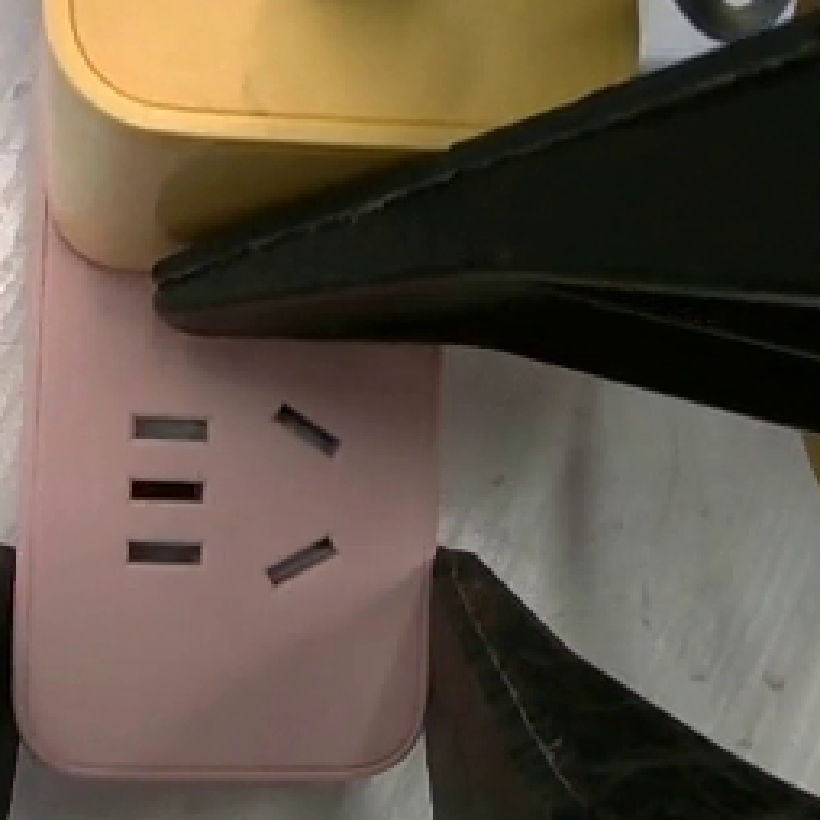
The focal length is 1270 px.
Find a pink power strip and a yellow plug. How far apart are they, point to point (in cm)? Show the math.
Pink power strip: pixel (224, 492), depth ~ 13.2 cm
Yellow plug: pixel (217, 88), depth ~ 8.7 cm
Offset across the image ~ 3.0 cm
Depth offset = 13.2 - 8.7 = 4.5 cm
Straight-line distance = sqrt(offset across the image**2 + depth offset**2) = sqrt(3.0**2 + 4.5**2) = 5.4 cm
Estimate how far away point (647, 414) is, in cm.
17.6
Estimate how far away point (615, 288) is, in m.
0.08
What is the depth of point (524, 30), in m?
0.09
